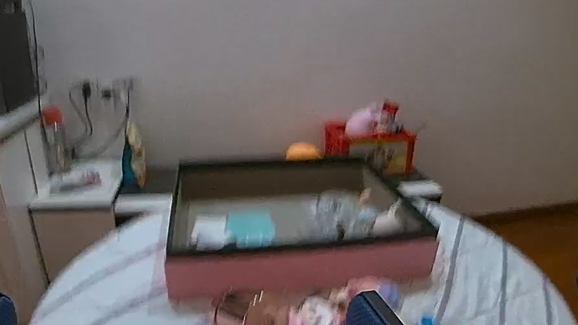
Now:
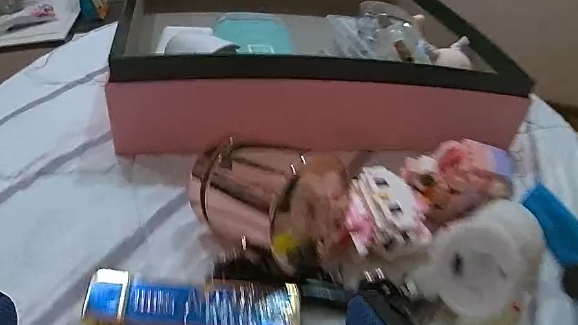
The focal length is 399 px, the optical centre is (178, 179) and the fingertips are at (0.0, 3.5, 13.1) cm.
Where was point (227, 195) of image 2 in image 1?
[226, 317]
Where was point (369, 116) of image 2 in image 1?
[315, 271]
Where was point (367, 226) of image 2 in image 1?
out of view
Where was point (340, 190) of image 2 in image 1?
[288, 311]
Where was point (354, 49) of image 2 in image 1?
[310, 232]
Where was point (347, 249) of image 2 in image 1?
out of view
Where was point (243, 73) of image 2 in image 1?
[240, 255]
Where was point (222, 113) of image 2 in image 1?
[228, 276]
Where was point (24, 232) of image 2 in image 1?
out of view
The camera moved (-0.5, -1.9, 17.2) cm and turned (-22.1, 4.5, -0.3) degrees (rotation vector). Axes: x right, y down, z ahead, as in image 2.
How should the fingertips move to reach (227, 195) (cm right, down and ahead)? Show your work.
Same point in image 1: (226, 317)
Lens distortion: too large to triangulate
Depth by eye ≈ 15.4 cm
Right of the camera = (x − centre x) × depth ÷ focal length = (227 − 178) × 15.4 ÷ 399 = 1.9 cm
Down from the camera = (y − centre y) × depth ÷ focal length = (195 − 179) × 15.4 ÷ 399 = 0.6 cm
Offset = (right, down, depth) − fingertips = (1.9, 0.6, 15.4) − (0.0, 3.5, 13.1) = (1.9, -2.9, 2.3) cm
Between the fingers? no
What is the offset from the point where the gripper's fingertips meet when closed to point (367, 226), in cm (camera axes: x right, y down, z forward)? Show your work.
Same point in image 1: out of view, so can't triangulate
Depth by eye ≈ 15.7 cm
Right of the camera ≈ 8.2 cm
Down from the camera ≈ 2.0 cm
Offset = (right, down, depth) − fingertips = (8.2, 2.0, 15.7) − (0.0, 3.5, 13.1) = (8.2, -1.5, 2.6) cm
Between the fingers? no
